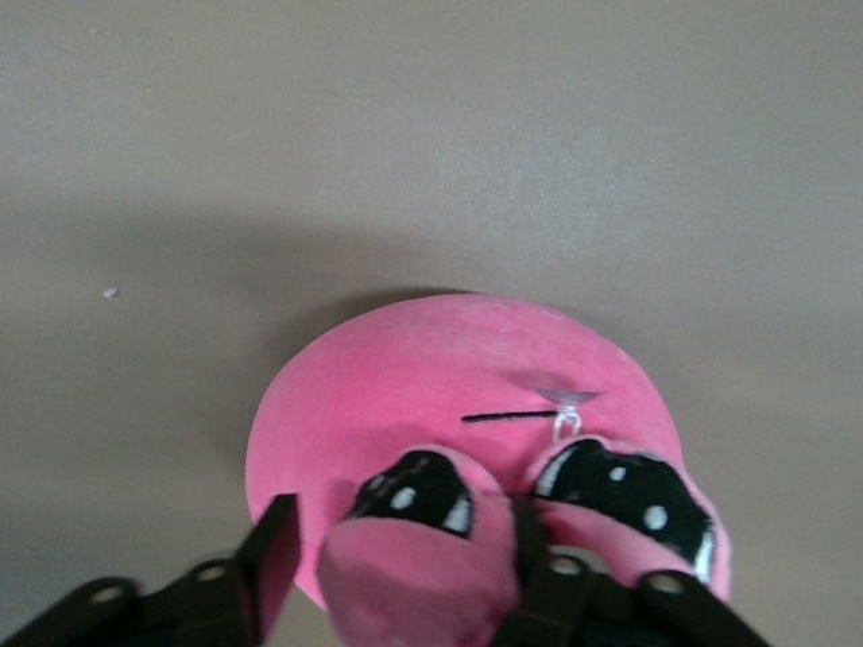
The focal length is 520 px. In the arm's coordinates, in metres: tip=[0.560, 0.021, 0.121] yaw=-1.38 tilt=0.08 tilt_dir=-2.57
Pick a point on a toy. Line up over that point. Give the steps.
Toy: pixel (433, 407)
Spot straight below the gripper: (405, 389)
Offset right in the picture ≈ 0.011 m
Offset up in the picture ≈ 0.035 m (measured in the arm's xy plane; from this camera angle, the point appears below the landing spot)
Picture right, in the arm's axes = (cos(yaw), sin(yaw)) = (cos(-1.38), sin(-1.38)) = (0.190, -0.982)
Picture up, in the arm's axes = (-sin(yaw), cos(yaw)) = (0.982, 0.190)
Move = offset right × picture right + offset up × picture up = 0.011 × (0.190, -0.982) + 0.035 × (0.982, 0.190) = (0.036, -0.004) m
New position = tip + move = (0.560, 0.021) + (0.036, -0.004) = (0.596, 0.017) m
Length of the move = √(0.036² + (-0.004)²) = 0.036 m
Lined up before the move (within 0.02 m)? 0.036 ≥ 0.02, so no
